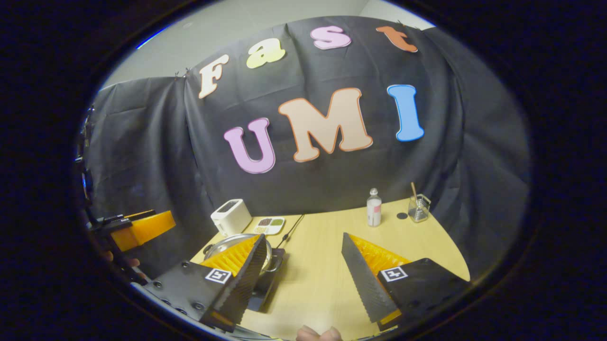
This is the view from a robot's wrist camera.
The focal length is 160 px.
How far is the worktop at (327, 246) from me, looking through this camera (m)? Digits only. 0.549
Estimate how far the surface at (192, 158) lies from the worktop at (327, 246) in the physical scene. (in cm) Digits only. 97.4
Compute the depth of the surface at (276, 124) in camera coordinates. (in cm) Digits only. 66.1
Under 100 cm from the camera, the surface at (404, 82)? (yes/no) yes
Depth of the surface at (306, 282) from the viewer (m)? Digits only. 0.383
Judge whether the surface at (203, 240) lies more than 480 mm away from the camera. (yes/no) yes
